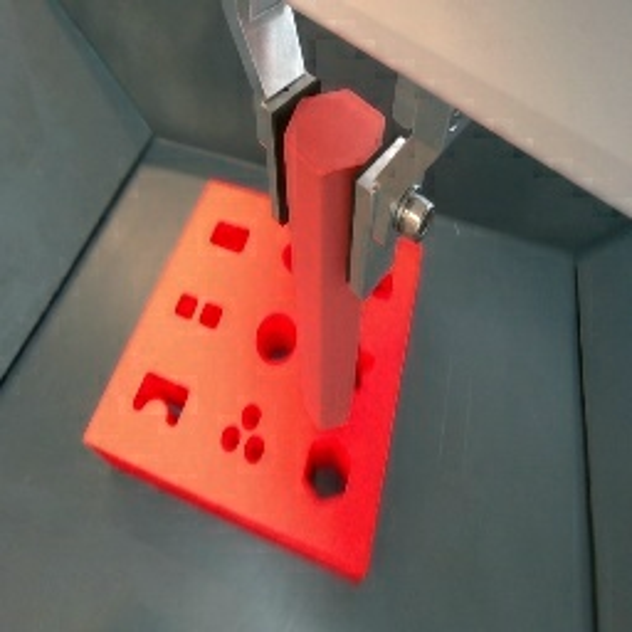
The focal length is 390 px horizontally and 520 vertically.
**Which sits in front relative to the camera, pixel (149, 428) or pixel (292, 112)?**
Pixel (292, 112).

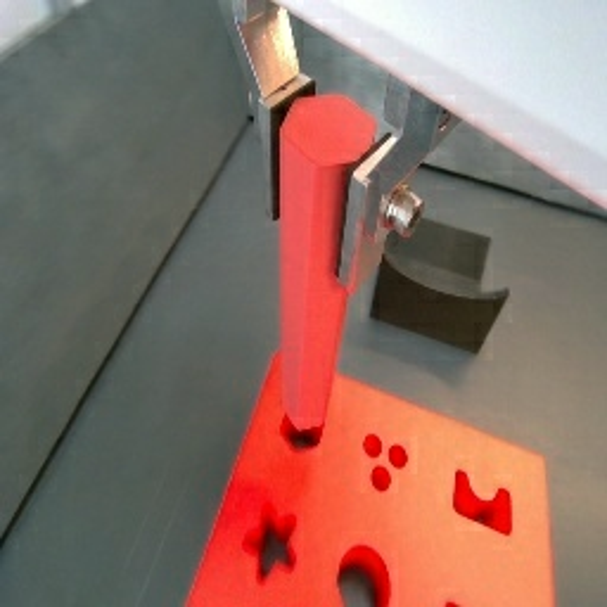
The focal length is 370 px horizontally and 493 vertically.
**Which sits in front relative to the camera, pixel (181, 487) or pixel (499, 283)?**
Pixel (181, 487).

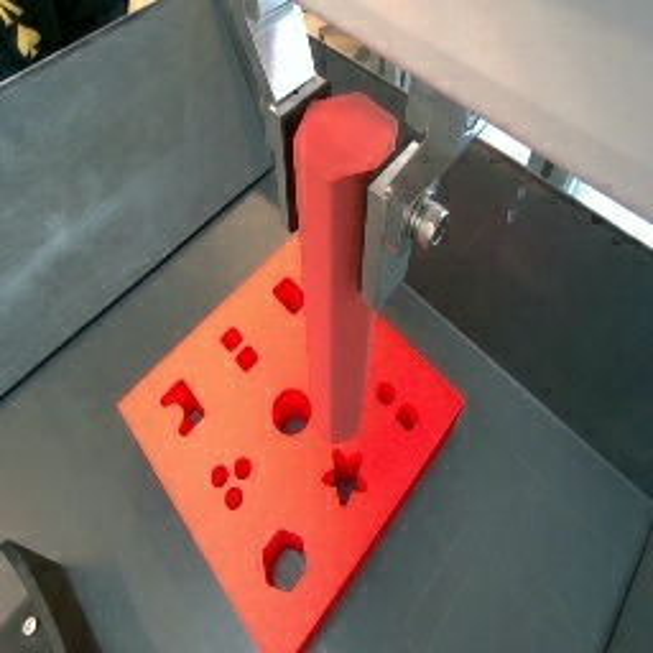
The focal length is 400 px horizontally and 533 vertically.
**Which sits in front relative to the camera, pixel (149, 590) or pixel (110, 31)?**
Pixel (149, 590).

